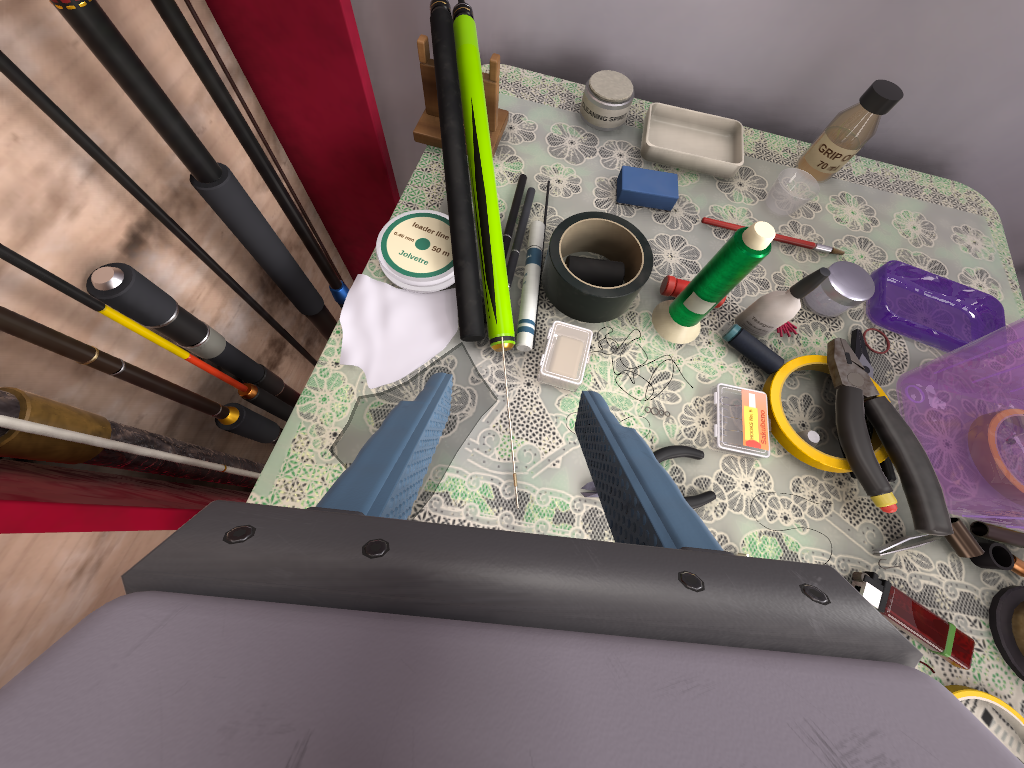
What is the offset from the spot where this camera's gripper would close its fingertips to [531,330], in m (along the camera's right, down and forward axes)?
(0.015, -0.056, 0.113)

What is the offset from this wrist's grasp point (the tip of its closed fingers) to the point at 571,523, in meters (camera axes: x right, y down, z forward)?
(0.043, 0.095, 0.073)

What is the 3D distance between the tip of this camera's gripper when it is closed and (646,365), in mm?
173

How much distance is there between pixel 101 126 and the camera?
282mm

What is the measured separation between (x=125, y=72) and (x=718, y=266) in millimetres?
415

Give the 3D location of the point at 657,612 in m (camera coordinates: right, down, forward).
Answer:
(0.024, 0.038, 0.062)

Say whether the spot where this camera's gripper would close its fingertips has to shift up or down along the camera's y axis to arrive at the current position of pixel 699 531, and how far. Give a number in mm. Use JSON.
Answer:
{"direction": "down", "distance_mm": 30}

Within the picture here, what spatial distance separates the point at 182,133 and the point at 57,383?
8.73 inches

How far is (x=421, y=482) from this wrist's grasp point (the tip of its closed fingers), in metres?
0.080

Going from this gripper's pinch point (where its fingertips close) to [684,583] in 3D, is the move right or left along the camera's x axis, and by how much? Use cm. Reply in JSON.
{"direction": "right", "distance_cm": 3.0}

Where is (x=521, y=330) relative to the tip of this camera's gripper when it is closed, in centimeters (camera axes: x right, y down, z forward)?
(0.6, -5.6, 11.1)

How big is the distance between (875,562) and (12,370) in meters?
0.659

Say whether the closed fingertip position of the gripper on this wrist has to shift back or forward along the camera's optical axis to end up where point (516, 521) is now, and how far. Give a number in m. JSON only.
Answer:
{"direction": "forward", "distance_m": 0.070}

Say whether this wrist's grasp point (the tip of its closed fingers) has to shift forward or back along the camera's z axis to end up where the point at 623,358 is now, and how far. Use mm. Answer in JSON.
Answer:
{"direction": "forward", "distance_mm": 125}

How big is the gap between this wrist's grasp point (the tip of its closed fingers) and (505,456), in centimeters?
9.9

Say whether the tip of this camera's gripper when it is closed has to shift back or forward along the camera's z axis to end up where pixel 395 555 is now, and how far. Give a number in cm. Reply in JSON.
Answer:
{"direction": "back", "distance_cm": 14.2}

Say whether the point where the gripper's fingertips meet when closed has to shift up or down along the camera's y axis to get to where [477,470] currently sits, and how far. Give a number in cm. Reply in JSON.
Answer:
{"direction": "down", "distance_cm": 5.7}

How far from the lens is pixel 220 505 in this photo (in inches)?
2.85

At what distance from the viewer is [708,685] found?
5.1 cm

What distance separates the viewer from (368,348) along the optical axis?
317 millimetres
